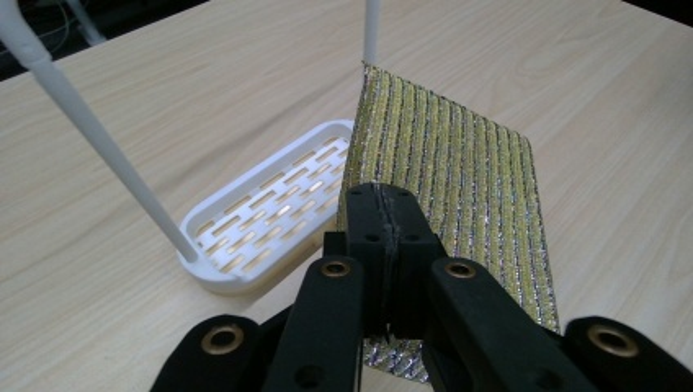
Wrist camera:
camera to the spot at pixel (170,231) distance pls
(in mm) Around 189 mm.
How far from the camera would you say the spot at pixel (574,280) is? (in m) It's 0.241 m away.
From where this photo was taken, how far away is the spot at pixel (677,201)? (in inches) I'd estimate 10.8 in.
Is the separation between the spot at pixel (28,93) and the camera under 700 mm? Yes.
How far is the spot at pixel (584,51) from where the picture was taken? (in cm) Its depth is about 38.6 cm.
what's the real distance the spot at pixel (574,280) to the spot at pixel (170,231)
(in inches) Best guess: 10.2 in.
